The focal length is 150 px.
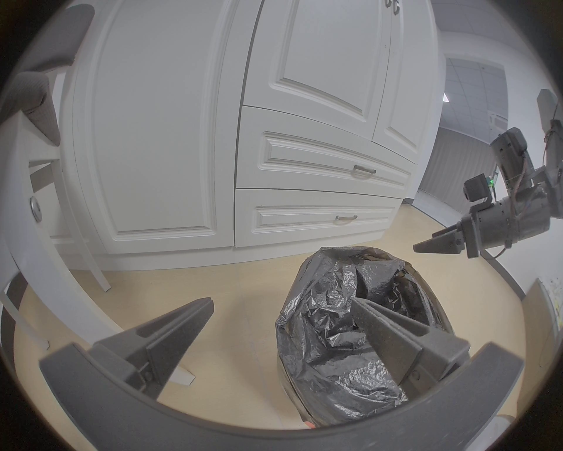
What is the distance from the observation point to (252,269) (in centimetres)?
48.6

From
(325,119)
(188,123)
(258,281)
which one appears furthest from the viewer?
(258,281)

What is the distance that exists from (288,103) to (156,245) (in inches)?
19.19

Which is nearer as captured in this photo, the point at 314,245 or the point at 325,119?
the point at 325,119

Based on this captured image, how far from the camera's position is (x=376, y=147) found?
1.376 feet

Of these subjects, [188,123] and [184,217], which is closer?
[188,123]

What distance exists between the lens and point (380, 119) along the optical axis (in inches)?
14.49

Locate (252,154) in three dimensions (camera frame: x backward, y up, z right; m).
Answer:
(-0.318, 0.160, -0.064)

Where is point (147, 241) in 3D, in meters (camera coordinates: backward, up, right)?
(-0.327, -0.041, -0.357)

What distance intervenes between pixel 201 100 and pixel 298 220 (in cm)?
39.6

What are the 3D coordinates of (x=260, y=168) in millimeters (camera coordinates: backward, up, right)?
(-344, 135, -48)

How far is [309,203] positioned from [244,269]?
0.967ft

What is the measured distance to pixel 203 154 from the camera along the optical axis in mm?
281

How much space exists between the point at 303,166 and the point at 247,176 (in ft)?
0.481

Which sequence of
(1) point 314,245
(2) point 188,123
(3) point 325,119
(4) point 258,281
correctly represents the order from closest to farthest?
(2) point 188,123, (3) point 325,119, (4) point 258,281, (1) point 314,245

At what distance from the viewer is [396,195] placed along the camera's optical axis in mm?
604

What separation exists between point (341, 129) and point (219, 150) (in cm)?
31.8

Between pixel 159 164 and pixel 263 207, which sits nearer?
pixel 159 164

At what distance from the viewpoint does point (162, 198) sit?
29.2 cm

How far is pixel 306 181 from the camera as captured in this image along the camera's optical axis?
0.406m

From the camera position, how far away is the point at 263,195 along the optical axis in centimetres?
38.4

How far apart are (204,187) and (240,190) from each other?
8.5 centimetres

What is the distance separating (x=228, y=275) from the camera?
446mm
